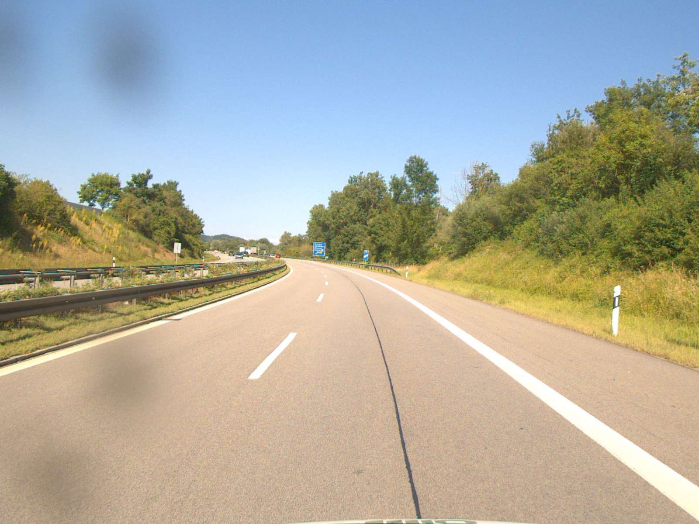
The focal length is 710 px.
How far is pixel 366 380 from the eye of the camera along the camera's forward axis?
9.05 m

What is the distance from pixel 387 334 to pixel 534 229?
34.1m

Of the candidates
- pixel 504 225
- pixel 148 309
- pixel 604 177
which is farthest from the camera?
pixel 504 225

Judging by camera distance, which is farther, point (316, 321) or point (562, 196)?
point (562, 196)

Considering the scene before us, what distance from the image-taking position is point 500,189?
59.7 metres

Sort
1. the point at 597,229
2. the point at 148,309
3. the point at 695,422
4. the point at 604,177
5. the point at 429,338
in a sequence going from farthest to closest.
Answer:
the point at 604,177 > the point at 597,229 > the point at 148,309 > the point at 429,338 > the point at 695,422

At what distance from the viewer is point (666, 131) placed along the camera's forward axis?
121ft

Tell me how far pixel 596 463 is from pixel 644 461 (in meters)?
0.36

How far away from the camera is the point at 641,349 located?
486 inches

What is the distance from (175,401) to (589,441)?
4.38m

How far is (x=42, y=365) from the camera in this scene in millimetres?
10605

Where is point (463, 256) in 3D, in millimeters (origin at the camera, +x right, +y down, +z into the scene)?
(10349, -524, 63539)

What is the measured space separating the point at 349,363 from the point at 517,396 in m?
3.23

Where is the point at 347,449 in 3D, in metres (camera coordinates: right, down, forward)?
(-0.02, 1.47, 5.81)

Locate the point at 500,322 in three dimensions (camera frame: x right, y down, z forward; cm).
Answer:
(374, 143, 1728)

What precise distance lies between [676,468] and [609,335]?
9.56 m

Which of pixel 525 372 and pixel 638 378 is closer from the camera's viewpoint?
pixel 638 378

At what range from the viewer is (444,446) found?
5.73m

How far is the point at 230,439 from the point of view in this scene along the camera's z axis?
6.13 m

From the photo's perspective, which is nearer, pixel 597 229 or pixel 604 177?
pixel 597 229

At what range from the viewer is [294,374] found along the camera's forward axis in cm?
981

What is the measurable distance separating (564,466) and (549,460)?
0.66 feet

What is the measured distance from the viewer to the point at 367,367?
10102mm
